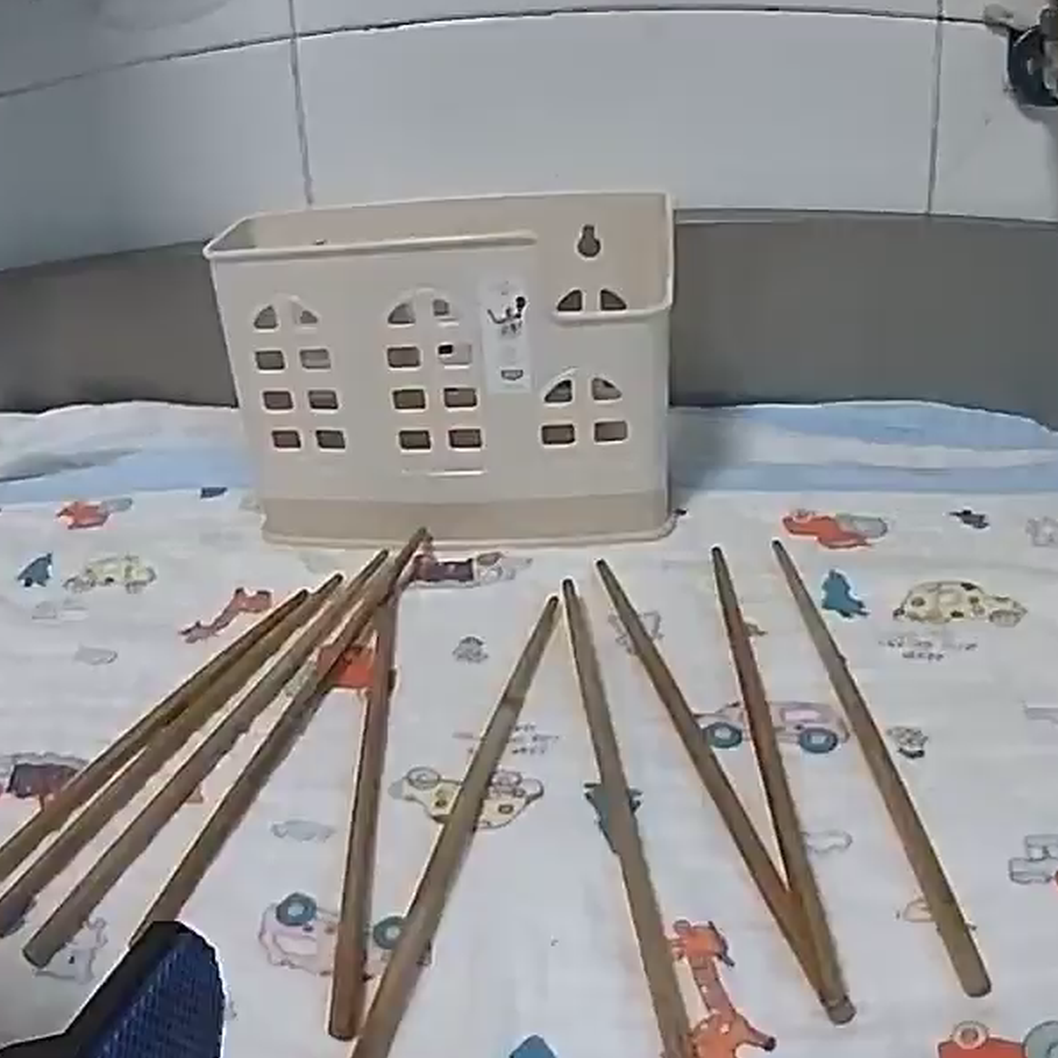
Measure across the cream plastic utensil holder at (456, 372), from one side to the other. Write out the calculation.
Physical size: about 15.6 cm
Edges: (436, 201), (458, 546)
Size in the image = sqrt((458 - 436)^2 + (546 - 201)^2) = 346 px
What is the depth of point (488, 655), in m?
0.416
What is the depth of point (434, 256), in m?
0.406
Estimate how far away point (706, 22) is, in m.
0.488
